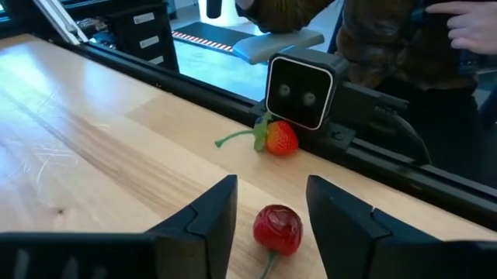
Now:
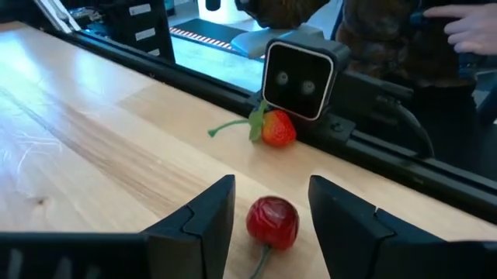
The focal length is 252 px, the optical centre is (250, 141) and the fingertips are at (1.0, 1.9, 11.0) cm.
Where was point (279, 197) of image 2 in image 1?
[284, 206]
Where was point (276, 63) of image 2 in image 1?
[278, 76]
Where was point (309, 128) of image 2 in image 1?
[311, 137]
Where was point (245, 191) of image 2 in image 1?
[252, 200]
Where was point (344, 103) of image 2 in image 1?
[344, 113]
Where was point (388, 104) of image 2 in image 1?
[385, 114]
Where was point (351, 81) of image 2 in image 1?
[350, 93]
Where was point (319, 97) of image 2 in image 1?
[320, 108]
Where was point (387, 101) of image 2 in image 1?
[385, 112]
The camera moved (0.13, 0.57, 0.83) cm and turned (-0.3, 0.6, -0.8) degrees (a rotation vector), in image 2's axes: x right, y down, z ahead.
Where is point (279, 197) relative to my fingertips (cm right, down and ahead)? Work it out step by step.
Same point in image 1: (284, 206)
Lens distortion: small
With the camera's turn undone = (284, 206) rotated by (0.3, -0.6, 0.8) degrees = (280, 205)
Disparity in y = 205 - 197 = 8 px, too small to triangulate
Estimated depth ≈ 11.4 cm
Right of the camera = (x - centre x) · depth / focal length = (279 - 250) · 11.4 / 252 = 1.3 cm
Down from the camera = (y - centre y) · depth / focal length = (197 - 141) · 11.4 / 252 = 2.5 cm
Offset = (right, down, depth) - fingertips = (1.3, 2.5, 11.4) - (1.0, 1.9, 11.0) = (0.3, 0.6, 0.4) cm
Is that point where the fingertips would close? yes
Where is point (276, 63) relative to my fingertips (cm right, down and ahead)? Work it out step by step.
Same point in image 1: (278, 76)
Lens distortion: small
With the camera's turn undone = (278, 76) rotated by (0.3, -0.6, 0.8) degrees = (276, 75)
Disparity in y = 75 - 63 = 12 px
Pixels from centre = 75 - 141 = -66 px
Depth = (focal length · move down - pixels from centre · move ahead) / disparity = (252 · 0.57 - (-66) · 0.83) / 12 = (143.64 - (-54.78)) / 12 = 198.42 / 12 = 16.5 cm
Right of the camera = (x - centre x) · depth / focal length = (276 - 250) · 16.5 / 252 = 1.7 cm
Down from the camera = (y - centre y) · depth / focal length = (63 - 141) · 16.5 / 252 = -5.1 cm
Offset = (right, down, depth) - fingertips = (1.7, -5.1, 16.5) - (1.0, 1.9, 11.0) = (0.7, -7.0, 5.5) cm
Is that point where the fingertips would close? no
